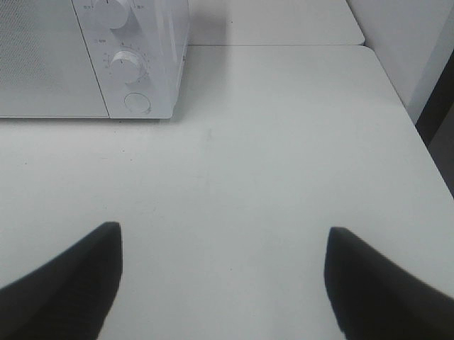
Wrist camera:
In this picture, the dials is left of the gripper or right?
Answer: Left
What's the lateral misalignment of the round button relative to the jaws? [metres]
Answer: Left 0.117 m
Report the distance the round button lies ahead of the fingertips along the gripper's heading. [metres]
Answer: Around 0.390 m
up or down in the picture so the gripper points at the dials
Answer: Up
